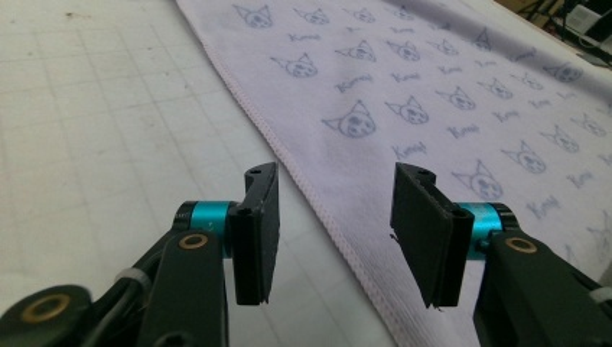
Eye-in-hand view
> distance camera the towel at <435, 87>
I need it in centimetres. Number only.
23.9
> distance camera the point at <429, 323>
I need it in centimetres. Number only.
11.3
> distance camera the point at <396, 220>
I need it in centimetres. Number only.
9.9
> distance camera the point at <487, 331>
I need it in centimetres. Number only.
6.7
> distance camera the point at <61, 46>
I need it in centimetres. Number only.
16.5
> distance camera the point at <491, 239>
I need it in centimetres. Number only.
7.0
